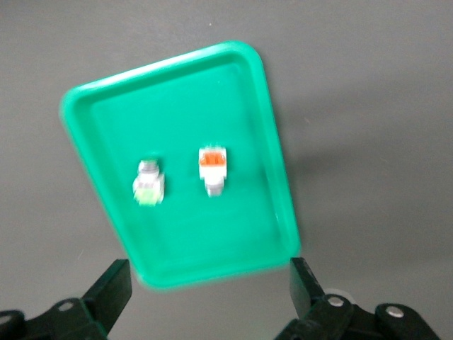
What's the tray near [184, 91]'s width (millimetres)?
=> 265 millimetres.
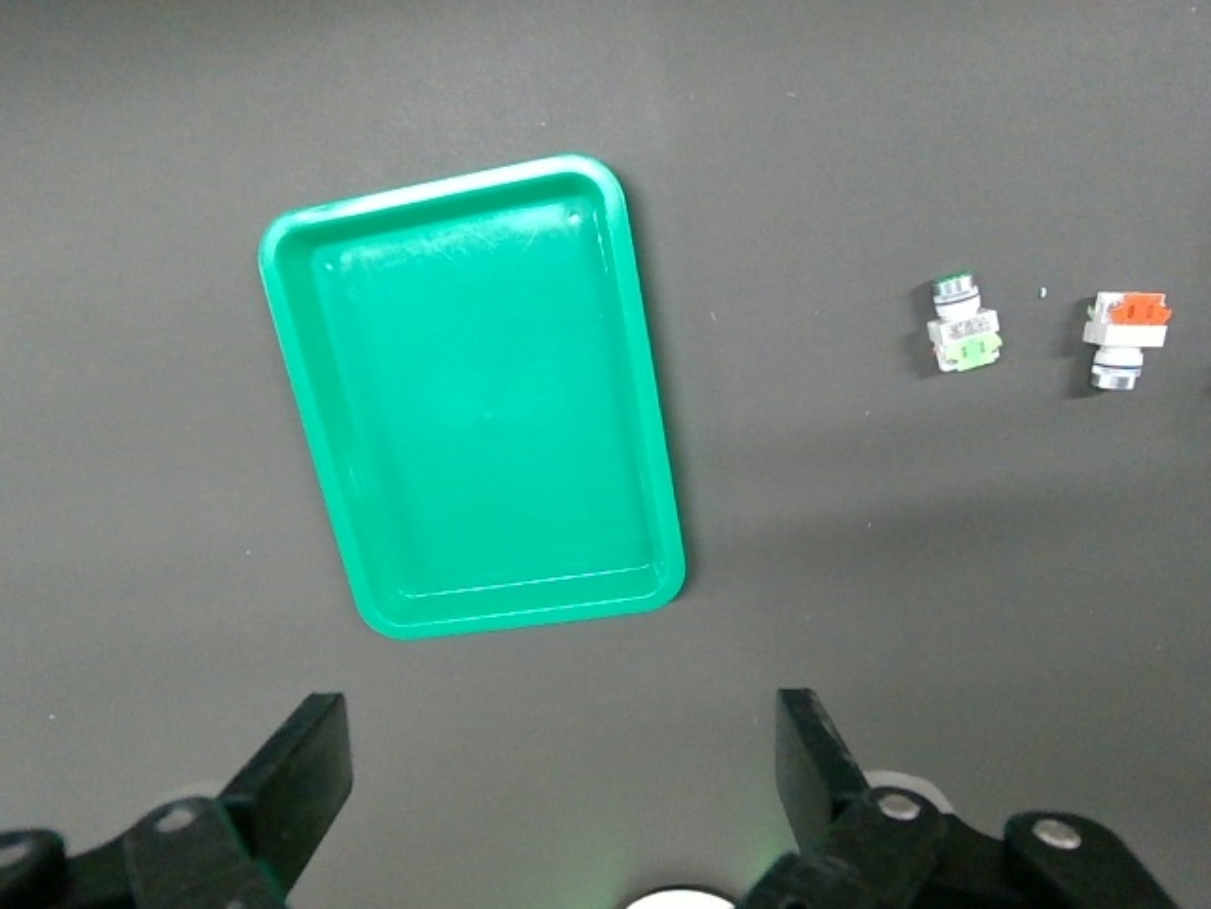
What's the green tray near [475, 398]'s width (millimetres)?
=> 263 millimetres.
